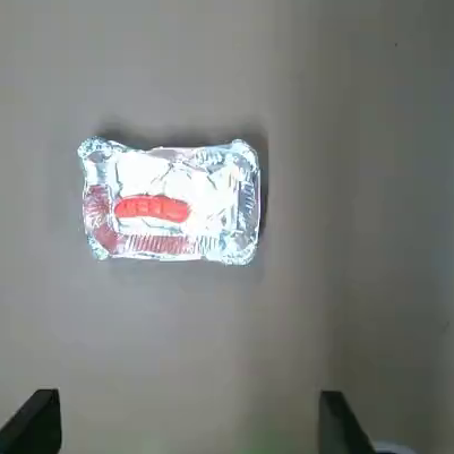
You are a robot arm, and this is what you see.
Work out how far the gripper fingertips are from the crinkled silver foil pan @ (232, 197). Answer in centimetres. Answer in JSON.

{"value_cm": 44.6}

